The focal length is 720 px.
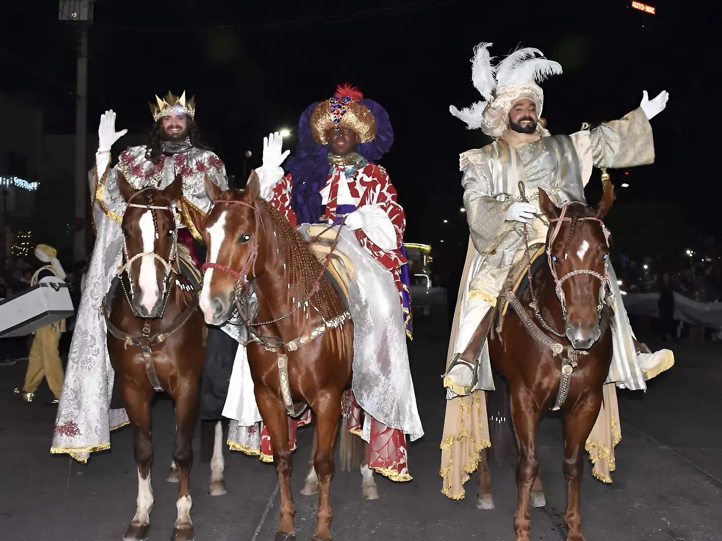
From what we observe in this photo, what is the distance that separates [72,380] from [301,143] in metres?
2.49

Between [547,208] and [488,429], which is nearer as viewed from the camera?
[547,208]

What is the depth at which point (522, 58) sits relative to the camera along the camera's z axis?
17.3ft

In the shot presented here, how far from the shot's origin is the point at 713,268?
57.1 ft

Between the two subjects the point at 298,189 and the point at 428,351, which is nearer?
the point at 298,189

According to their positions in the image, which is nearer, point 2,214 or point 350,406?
point 350,406

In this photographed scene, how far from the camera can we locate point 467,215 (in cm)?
512

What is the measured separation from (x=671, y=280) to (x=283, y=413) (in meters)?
15.9

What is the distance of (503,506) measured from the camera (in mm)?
5292

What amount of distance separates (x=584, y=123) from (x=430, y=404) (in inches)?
212

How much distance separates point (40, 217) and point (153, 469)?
1234 inches

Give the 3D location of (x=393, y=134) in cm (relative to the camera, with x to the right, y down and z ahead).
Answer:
(26, -111, 583)

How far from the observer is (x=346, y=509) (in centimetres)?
527

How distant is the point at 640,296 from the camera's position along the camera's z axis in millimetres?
19533

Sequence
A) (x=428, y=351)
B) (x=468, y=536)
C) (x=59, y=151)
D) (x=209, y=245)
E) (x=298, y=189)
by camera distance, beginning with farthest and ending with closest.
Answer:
(x=59, y=151)
(x=428, y=351)
(x=298, y=189)
(x=468, y=536)
(x=209, y=245)

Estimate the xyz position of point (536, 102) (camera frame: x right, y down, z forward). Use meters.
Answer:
(1.27, -1.22, 5.17)

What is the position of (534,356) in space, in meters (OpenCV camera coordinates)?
(1.05, 0.52, 4.32)

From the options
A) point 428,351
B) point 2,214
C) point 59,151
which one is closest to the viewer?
point 428,351

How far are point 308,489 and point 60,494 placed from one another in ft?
6.33

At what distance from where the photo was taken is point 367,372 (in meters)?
4.83

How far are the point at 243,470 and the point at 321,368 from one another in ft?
7.97

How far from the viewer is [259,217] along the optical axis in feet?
13.4

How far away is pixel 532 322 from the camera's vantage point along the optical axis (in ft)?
14.3
